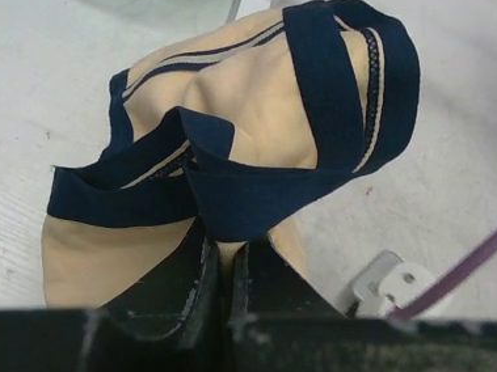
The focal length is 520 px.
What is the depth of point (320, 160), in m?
0.131
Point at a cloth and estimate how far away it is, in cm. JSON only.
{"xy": [247, 119], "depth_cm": 13.0}
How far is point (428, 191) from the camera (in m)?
0.521
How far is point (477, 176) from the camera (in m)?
0.557
